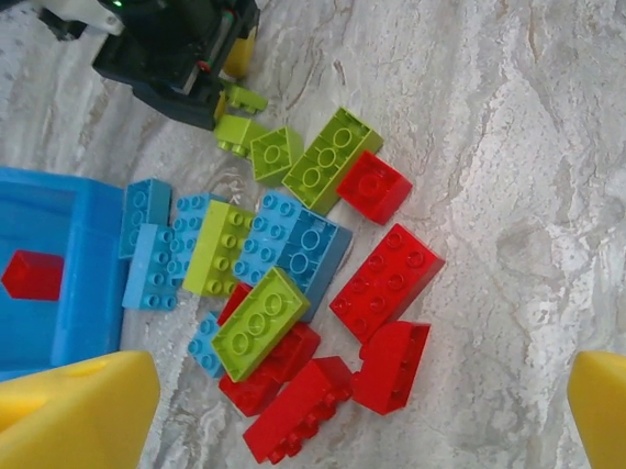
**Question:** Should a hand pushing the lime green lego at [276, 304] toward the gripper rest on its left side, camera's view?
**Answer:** yes

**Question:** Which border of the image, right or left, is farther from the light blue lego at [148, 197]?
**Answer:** right

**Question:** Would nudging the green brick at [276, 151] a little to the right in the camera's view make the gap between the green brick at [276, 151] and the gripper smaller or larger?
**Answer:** smaller

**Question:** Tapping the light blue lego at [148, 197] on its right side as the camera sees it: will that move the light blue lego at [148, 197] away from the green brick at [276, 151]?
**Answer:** yes

